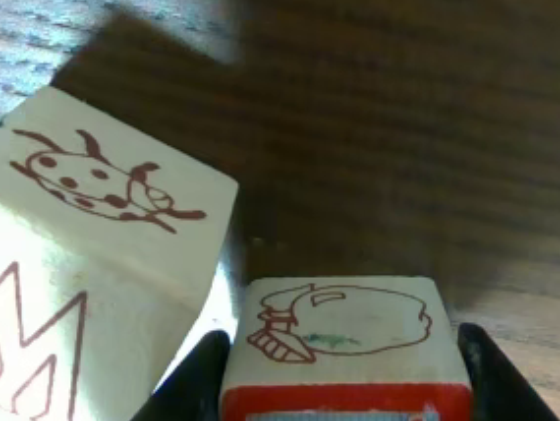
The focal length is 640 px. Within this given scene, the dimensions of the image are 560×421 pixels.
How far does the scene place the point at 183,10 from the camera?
0.085 m

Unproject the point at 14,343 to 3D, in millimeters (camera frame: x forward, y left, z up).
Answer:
(77, 30, -15)

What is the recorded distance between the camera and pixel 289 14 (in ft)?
0.276

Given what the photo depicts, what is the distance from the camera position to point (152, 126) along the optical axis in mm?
93

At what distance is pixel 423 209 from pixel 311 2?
35 millimetres

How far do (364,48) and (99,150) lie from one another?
38mm

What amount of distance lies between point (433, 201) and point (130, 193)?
0.044 meters

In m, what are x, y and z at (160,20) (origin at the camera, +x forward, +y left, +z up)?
(0.086, 0.016, 0.026)

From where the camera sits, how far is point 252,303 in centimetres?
9.3

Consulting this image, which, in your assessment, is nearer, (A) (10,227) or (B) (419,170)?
(A) (10,227)

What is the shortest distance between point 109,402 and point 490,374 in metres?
0.046

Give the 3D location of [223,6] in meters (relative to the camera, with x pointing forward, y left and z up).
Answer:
(0.084, 0.008, 0.027)

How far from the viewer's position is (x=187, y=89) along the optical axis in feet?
0.296

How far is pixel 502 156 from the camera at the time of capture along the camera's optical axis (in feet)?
0.302

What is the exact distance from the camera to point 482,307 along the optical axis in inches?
4.12

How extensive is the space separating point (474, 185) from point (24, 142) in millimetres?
62

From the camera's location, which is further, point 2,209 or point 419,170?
point 419,170

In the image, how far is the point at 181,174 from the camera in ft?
0.297

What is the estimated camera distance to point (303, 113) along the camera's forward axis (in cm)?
9.1

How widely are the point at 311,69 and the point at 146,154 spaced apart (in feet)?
0.085

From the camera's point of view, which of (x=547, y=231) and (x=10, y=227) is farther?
(x=547, y=231)
